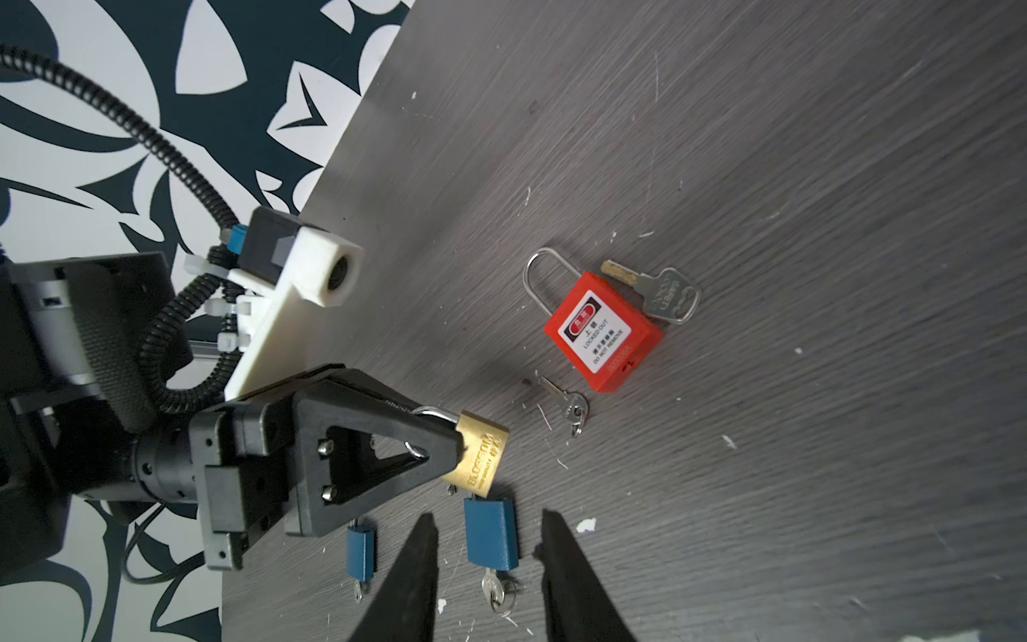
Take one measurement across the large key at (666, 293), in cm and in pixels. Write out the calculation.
Real size ≈ 4.4 cm
Edge pixels: (610, 278), (699, 303)
Apparent size = √((699 − 610)² + (303 − 278)²) = 92 px
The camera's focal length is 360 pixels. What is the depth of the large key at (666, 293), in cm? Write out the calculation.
Depth = focal length × real size / apparent size = 360 × 4.4 / 92 = 17.2 cm
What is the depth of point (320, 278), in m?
0.170
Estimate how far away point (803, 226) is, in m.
0.144
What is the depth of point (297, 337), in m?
0.182
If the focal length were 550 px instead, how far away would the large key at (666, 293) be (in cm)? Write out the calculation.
Depth = focal length × real size / apparent size = 550 × 4.4 / 92 = 26.3 cm
